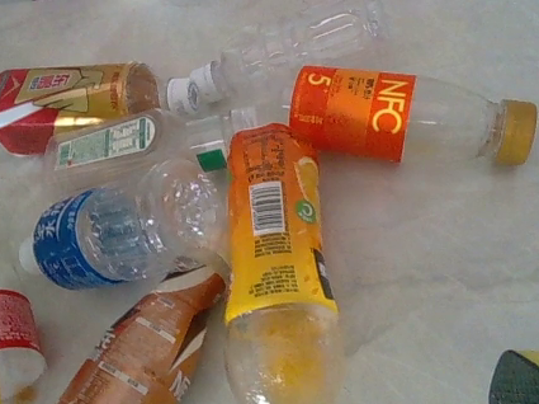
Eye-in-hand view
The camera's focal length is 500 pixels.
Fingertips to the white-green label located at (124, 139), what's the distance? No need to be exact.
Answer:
28 cm away.
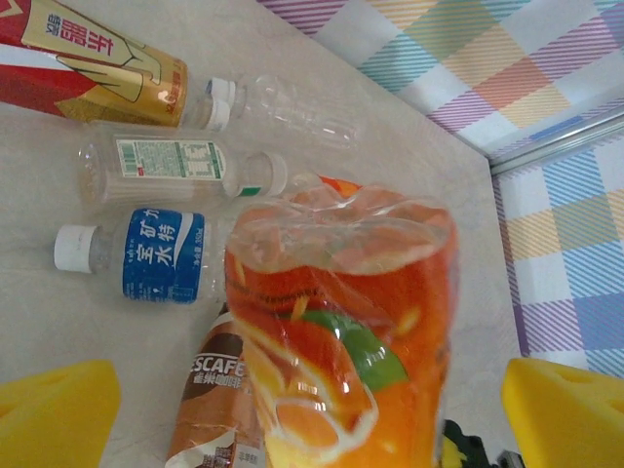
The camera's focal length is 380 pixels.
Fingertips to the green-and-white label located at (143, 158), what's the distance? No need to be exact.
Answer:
21 cm away.
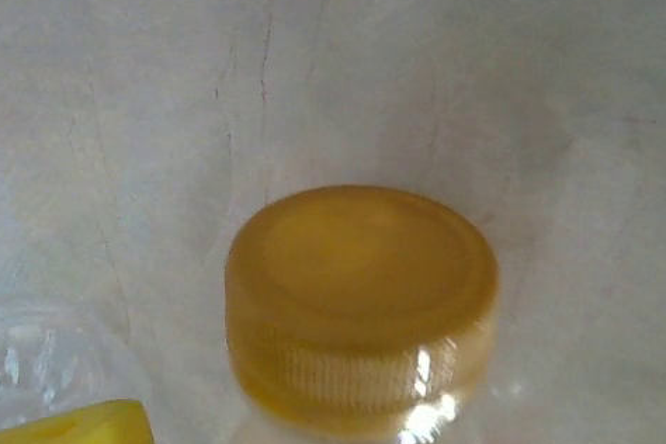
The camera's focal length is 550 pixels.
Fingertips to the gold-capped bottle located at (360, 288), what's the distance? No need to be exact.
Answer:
3 cm away.
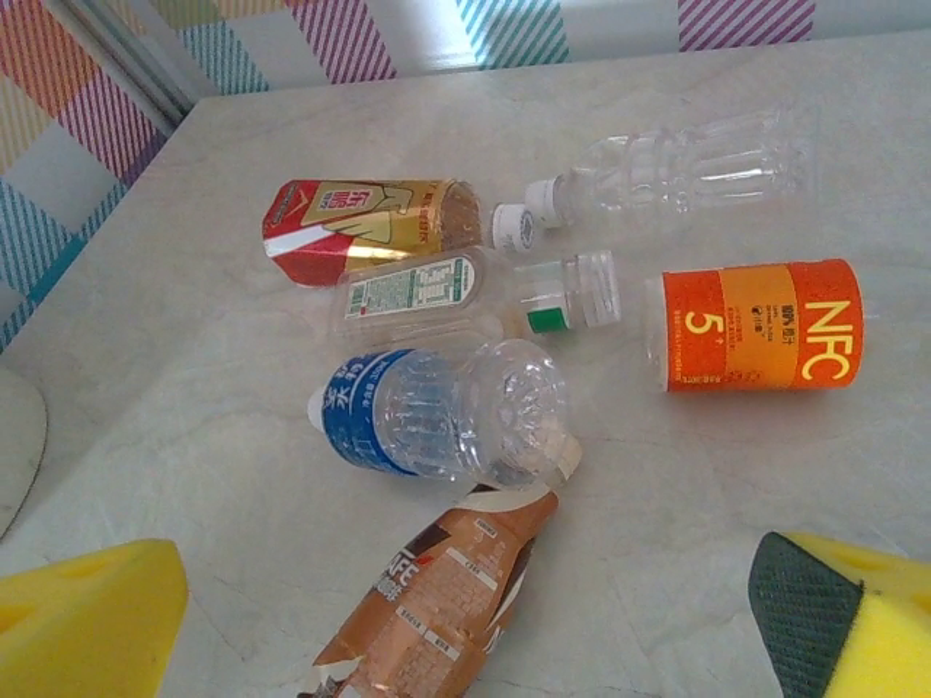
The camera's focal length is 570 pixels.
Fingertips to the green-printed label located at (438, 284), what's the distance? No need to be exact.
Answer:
23 cm away.
